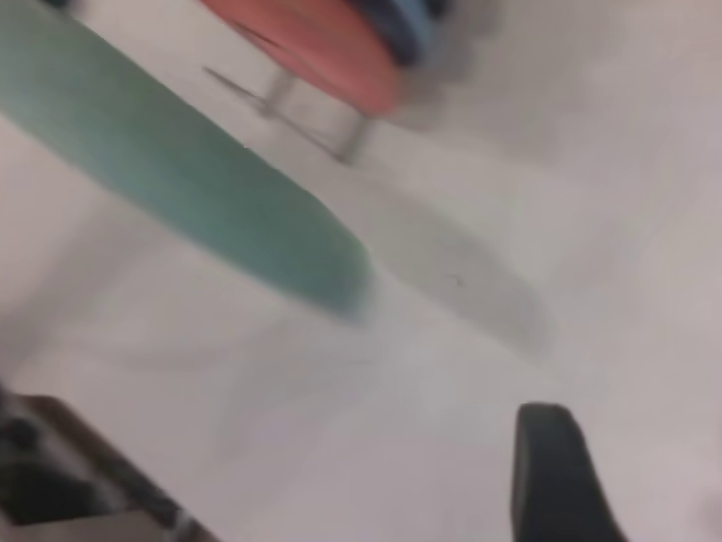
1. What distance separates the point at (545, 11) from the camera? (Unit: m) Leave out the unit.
0.554
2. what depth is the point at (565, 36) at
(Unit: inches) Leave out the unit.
21.5
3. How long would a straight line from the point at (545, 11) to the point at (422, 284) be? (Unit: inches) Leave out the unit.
8.1
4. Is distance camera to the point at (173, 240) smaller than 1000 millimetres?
yes
